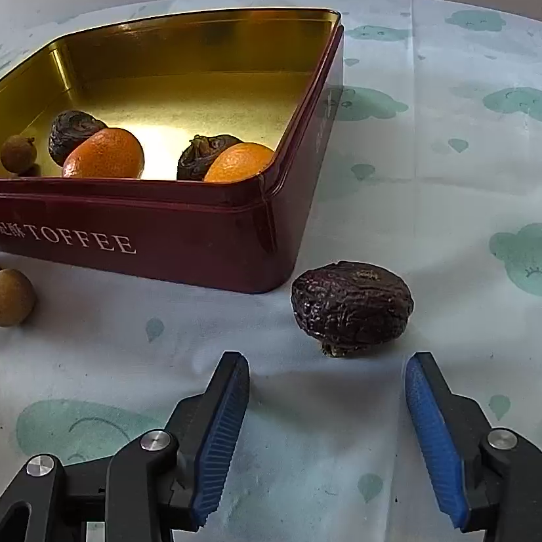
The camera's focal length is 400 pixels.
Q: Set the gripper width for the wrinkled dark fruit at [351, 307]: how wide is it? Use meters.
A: 0.035 m
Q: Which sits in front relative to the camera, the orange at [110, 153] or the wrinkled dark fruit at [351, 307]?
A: the wrinkled dark fruit
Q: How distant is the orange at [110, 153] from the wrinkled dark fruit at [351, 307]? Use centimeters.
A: 12.4 cm
